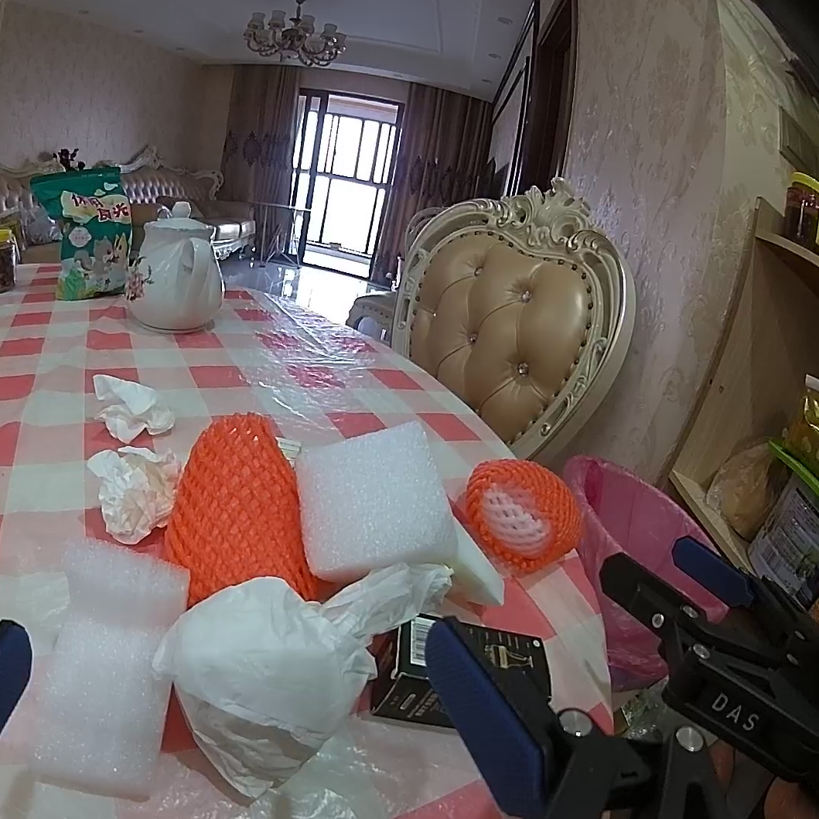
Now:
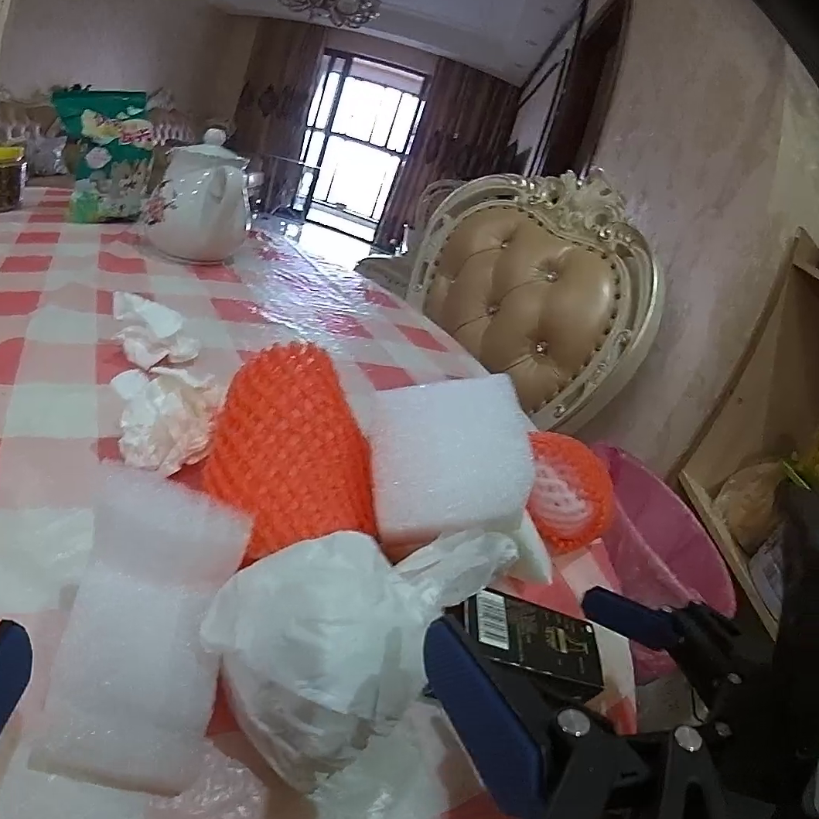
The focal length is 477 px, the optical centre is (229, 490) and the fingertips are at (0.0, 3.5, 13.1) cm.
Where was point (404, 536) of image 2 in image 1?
[333, 576]
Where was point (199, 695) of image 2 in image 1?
[154, 715]
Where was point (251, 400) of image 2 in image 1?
[199, 471]
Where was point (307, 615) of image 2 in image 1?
[227, 648]
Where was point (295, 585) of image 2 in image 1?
[218, 624]
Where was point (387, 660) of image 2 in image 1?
[300, 682]
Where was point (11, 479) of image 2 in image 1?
[12, 549]
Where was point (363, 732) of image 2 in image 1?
[291, 743]
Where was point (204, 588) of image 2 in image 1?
[158, 630]
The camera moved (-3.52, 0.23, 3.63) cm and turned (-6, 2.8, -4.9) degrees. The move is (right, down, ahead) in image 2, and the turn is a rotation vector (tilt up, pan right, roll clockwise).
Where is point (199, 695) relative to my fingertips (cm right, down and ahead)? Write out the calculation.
In image 1: (154, 715)
Lens distortion: too large to triangulate
Estimated depth: about 13.9 cm
Right of the camera: about -0.9 cm
Down from the camera: about 6.4 cm
Offset = (right, down, depth) - fingertips = (-0.9, 6.4, 13.9) - (0.0, 3.5, 13.1) = (-0.9, 2.9, 0.8) cm
Between the fingers? no
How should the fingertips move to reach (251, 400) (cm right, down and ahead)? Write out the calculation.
In image 1: (199, 471)
Lens distortion: small
Corrected for the turn = (199, 471) rotated by (6, -2.8, 4.9) degrees = (179, 417)
Shift in x = 179 - 251 = -72 px
Pixels from centre = 179 - 229 = -50 px
Depth = (focal length * move right - pixels from centre * move ahead) / shift = (477 * (-3.52) - (-50) * 3.63) / (-72) = (-1679.04 - (-181.5)) / (-72) = -1497.54 / (-72) = 20.8 cm
Right of the camera = (x - centre x) * depth / focal length = (251 - 229) * 20.8 / 477 = 1.0 cm
Down from the camera = (y - centre y) * depth / focal length = (400 - 490) * 20.8 / 477 = -3.9 cm
Offset = (right, down, depth) - fingertips = (1.0, -3.9, 20.8) - (0.0, 3.5, 13.1) = (1.0, -7.4, 7.7) cm
Between the fingers? no
